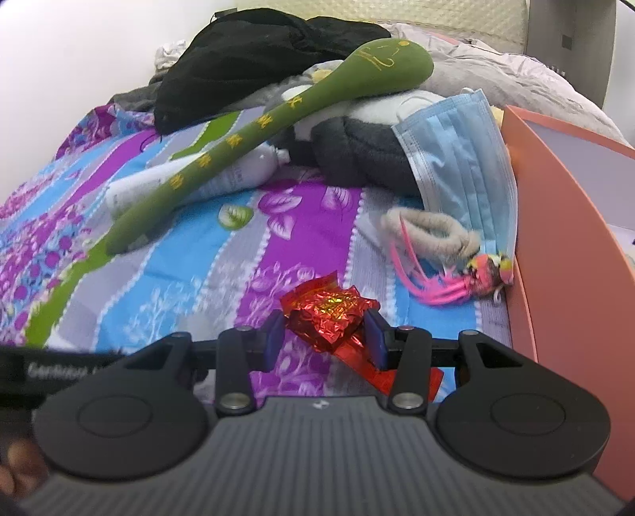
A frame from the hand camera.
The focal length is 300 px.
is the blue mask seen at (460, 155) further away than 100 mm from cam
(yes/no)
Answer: yes
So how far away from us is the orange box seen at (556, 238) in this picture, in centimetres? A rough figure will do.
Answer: 14 cm
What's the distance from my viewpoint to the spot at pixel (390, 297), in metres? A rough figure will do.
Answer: 0.23 m
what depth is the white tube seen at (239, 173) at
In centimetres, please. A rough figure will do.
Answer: 31 cm
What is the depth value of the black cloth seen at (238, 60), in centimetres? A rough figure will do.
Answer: 46 cm
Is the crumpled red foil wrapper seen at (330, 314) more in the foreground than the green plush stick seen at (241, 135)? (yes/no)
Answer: yes
